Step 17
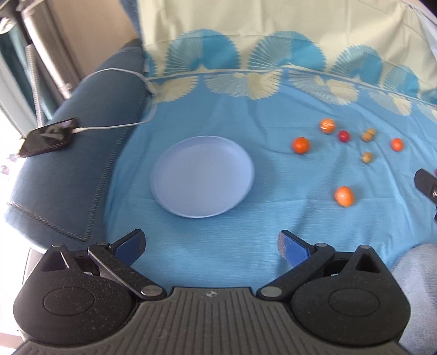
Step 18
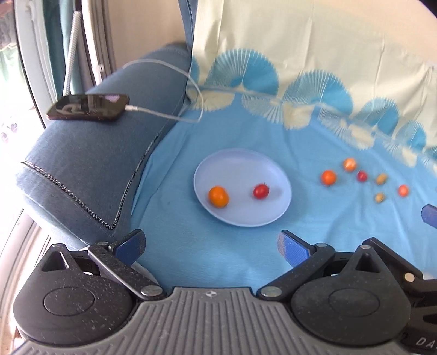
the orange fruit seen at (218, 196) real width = 4.2 centimeters
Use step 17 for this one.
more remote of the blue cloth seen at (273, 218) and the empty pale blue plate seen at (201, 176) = the empty pale blue plate
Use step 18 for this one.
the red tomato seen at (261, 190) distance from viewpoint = 38.6 centimeters
